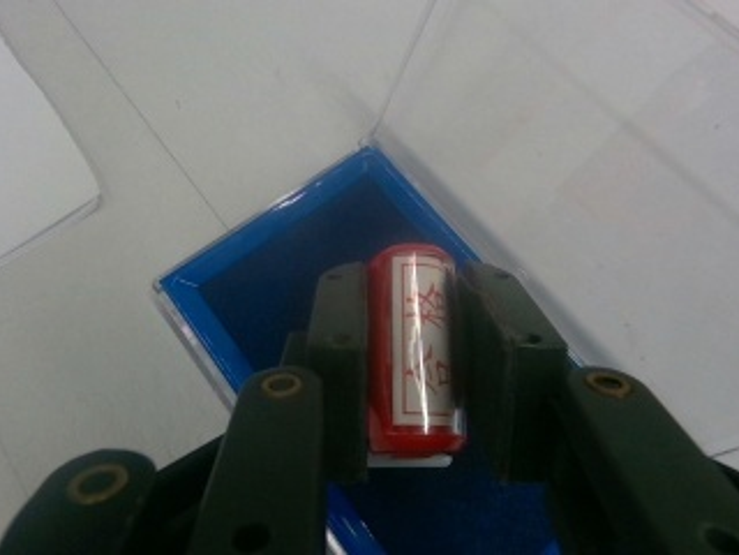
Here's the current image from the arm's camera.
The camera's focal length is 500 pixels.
The distance between the lens and pixel (714, 144) is 7.7 in.
In camera coordinates, pixel (520, 368) has a depth of 2.9 in.
The photo places pixel (245, 241) at a depth of 6.1 in.
Of pixel (363, 373) and pixel (266, 183), the one farther from the camera is pixel (266, 183).
The distance between the lens and pixel (493, 86) is 8.0 in.
